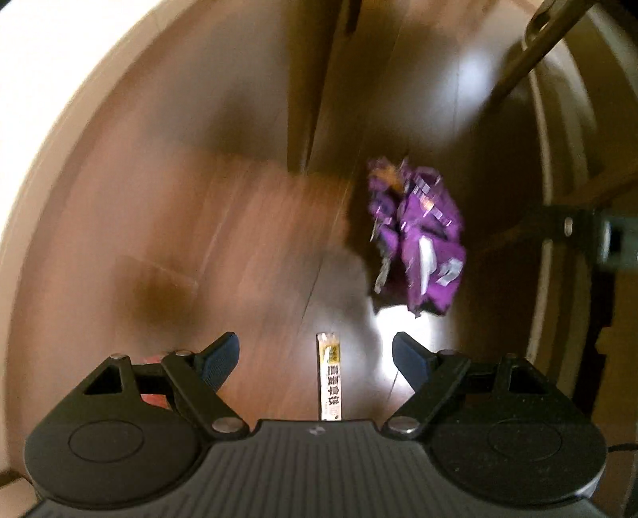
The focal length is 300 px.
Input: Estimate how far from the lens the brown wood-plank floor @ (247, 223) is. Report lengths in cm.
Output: ~38.1 cm
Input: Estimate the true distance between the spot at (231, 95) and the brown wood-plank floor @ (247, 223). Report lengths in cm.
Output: ~21.1 cm
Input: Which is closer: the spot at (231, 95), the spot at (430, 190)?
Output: The spot at (430, 190)
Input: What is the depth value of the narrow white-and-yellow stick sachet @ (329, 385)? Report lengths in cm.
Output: ~37.7 cm
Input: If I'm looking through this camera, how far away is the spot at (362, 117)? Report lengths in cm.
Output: ~40.8 cm
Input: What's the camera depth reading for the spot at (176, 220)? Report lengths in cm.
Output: ~37.3 cm
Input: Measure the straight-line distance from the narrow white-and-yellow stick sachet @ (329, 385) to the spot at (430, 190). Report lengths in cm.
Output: ~28.2 cm
